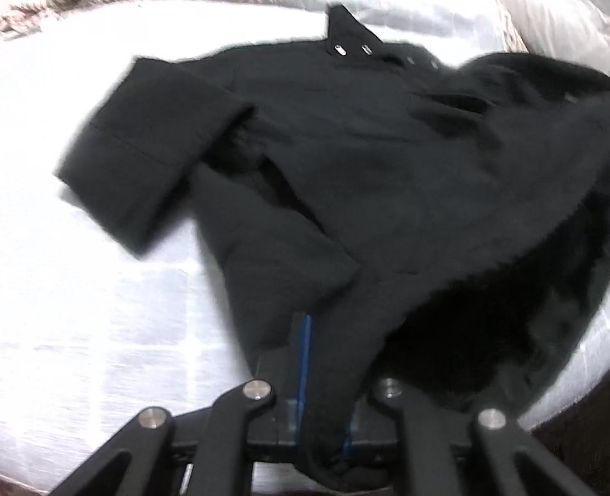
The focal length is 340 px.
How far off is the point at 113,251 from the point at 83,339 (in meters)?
0.075

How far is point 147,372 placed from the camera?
0.191 meters

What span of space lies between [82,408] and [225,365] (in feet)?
0.354

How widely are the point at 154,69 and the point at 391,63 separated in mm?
366

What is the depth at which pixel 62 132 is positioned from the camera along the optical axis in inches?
12.64

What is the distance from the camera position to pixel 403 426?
0.068 metres

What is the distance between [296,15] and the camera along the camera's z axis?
652mm

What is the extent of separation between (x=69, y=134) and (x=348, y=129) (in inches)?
13.07

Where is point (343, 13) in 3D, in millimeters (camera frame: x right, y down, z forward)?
(63, -423, 505)

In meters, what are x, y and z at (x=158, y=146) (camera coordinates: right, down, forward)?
(-0.132, -0.090, 0.275)

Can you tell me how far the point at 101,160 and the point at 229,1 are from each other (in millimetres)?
692

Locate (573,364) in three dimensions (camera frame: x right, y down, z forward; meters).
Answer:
(0.233, 0.104, 0.214)

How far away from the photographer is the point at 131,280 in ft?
0.742

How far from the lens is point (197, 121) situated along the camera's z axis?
0.935 ft

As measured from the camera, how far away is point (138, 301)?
0.217 meters

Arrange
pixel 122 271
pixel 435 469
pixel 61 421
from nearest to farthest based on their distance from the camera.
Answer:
pixel 435 469 < pixel 61 421 < pixel 122 271

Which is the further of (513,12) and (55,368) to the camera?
(513,12)

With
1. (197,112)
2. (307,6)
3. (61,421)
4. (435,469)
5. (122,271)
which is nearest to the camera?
(435,469)

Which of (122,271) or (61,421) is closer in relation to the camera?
(61,421)

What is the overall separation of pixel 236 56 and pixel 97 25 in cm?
48.2

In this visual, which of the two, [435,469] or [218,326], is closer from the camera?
[435,469]

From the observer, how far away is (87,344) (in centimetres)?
19.3

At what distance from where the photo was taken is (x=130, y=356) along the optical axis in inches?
7.66
